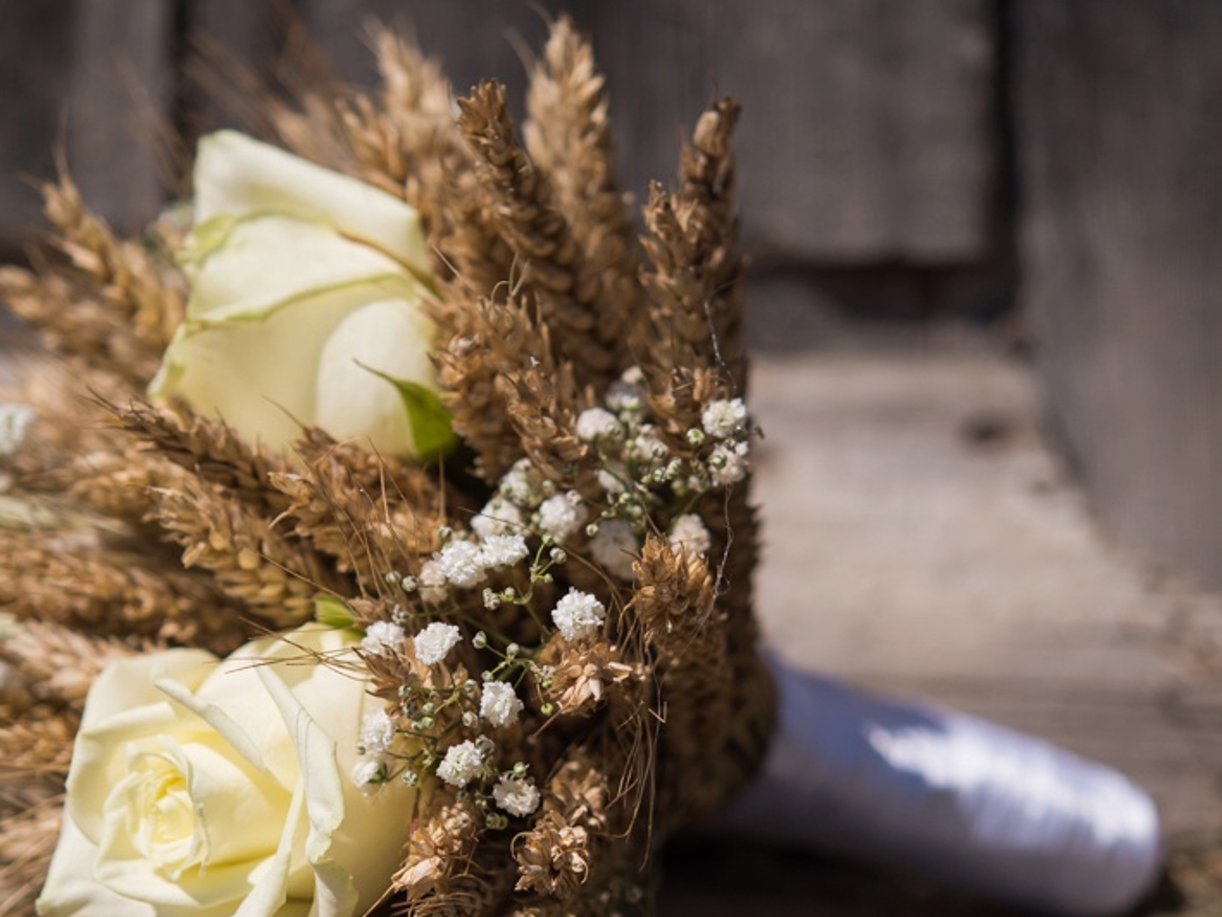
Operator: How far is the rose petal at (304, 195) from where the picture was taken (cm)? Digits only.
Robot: 29.8
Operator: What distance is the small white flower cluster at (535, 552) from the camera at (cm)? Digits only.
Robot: 28.0
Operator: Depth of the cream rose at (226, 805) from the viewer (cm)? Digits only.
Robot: 26.0
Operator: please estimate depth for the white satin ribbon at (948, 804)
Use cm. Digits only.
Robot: 37.5
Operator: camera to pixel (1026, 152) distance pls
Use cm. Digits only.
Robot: 45.2
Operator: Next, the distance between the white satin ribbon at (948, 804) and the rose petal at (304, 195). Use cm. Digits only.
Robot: 18.3
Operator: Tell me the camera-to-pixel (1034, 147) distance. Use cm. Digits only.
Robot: 45.1
